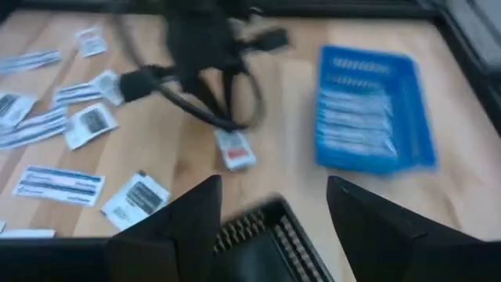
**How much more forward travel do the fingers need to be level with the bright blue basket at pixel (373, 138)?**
19.4 cm or so.

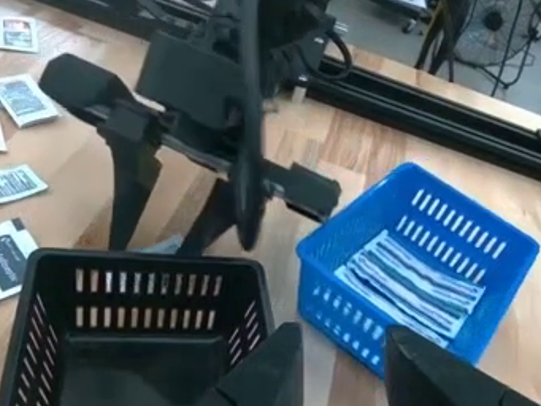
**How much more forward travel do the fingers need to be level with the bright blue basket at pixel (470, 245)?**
26.6 cm or so.

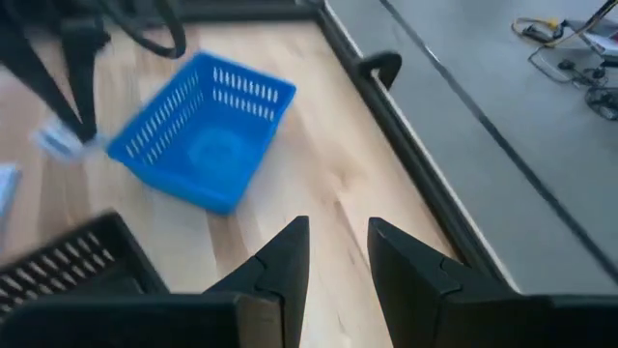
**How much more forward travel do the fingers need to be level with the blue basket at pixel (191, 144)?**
22.3 cm or so.

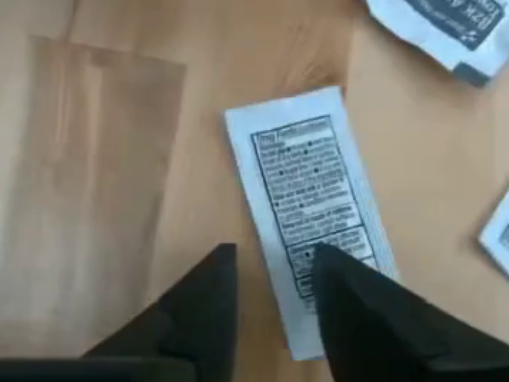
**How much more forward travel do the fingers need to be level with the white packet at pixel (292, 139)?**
2.1 cm or so.

